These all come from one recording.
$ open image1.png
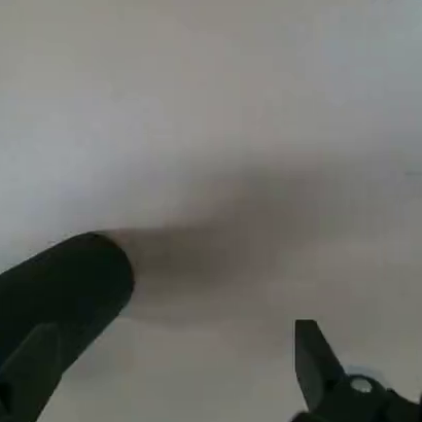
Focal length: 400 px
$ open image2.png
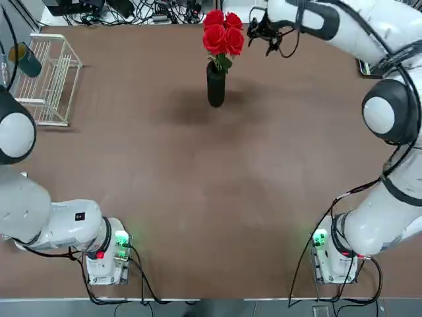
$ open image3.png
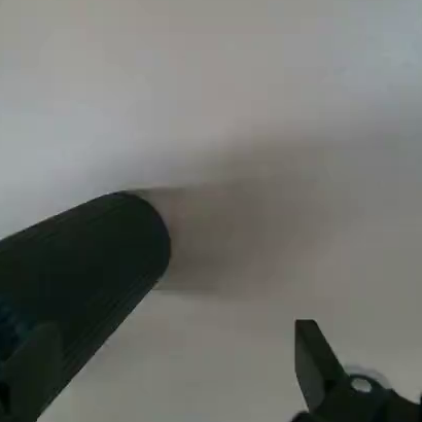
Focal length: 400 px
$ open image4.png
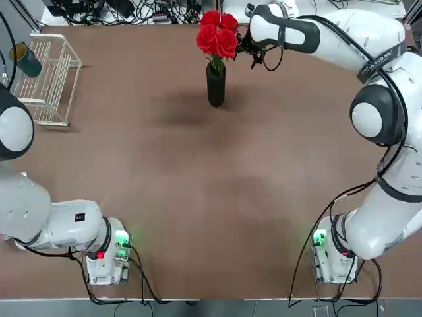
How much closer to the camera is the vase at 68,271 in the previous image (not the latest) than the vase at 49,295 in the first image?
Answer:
6.8 centimetres.
